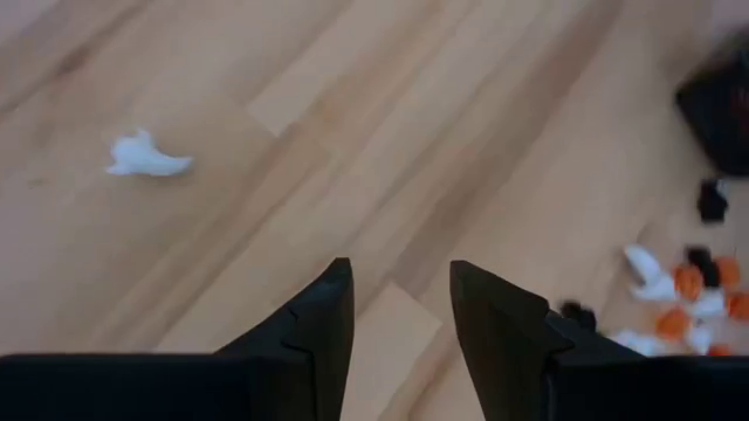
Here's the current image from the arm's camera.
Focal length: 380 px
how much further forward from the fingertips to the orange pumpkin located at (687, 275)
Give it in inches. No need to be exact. roughly 6 inches
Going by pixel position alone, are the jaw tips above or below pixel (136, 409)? above
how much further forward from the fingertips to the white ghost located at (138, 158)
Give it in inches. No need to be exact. roughly 3 inches
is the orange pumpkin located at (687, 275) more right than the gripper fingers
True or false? true
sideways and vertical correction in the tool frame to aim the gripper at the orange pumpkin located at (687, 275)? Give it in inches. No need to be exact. 9 inches to the right / 3 inches down
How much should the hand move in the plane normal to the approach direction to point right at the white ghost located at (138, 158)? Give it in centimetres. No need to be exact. 12 centimetres to the left / 2 centimetres up
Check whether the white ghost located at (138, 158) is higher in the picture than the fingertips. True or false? true
